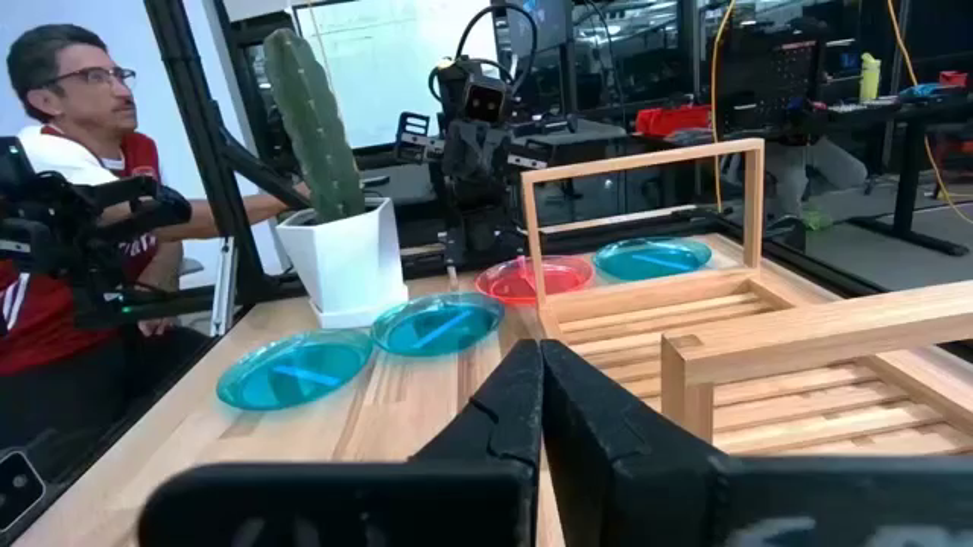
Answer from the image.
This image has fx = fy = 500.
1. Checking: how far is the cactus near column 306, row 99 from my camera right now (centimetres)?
around 55.4 centimetres
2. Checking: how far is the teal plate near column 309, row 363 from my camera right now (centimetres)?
around 53.9 centimetres
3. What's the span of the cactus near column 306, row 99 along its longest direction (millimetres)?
around 217 millimetres
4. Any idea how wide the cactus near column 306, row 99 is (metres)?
around 0.062 metres
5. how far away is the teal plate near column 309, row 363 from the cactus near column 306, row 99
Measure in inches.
around 11.6 inches
